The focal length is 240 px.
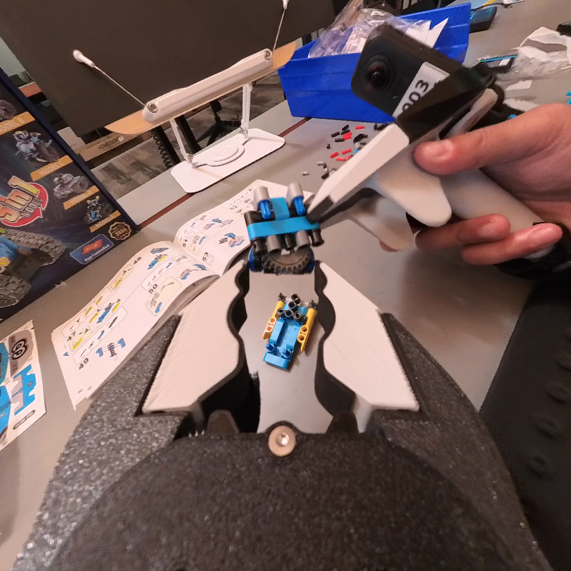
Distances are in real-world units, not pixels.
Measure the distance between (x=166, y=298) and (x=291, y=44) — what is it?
0.441 metres

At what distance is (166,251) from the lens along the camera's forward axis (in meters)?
0.319

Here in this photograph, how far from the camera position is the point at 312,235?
0.129 m

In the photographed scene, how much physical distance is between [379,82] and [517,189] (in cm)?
13.1

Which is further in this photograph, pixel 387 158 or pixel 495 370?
pixel 495 370

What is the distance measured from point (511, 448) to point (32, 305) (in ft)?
1.764

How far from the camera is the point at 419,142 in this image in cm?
13.1

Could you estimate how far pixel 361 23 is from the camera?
443 millimetres

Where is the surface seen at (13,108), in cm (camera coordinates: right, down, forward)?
(-28.5, -18.5, 25.0)

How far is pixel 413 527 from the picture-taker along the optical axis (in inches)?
1.59

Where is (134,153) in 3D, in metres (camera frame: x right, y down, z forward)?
(-1.912, -1.675, 3.035)

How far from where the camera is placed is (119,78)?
315 mm

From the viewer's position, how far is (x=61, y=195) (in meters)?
0.313

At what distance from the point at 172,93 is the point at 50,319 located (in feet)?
1.140

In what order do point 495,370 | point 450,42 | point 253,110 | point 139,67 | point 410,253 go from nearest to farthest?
point 495,370 < point 410,253 < point 139,67 < point 450,42 < point 253,110

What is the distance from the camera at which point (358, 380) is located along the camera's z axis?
68mm

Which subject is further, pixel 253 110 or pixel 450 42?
pixel 253 110
